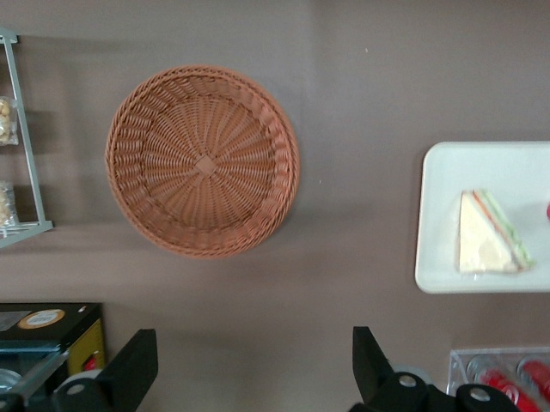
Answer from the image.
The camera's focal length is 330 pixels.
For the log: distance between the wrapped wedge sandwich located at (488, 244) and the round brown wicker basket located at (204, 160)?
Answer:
0.512 metres
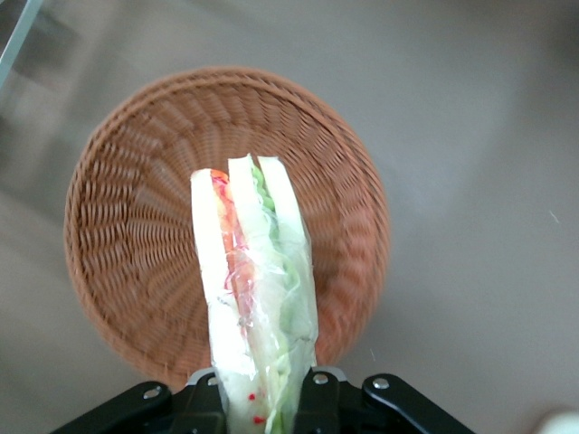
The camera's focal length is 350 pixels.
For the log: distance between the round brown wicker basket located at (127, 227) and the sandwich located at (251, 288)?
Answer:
0.286 metres
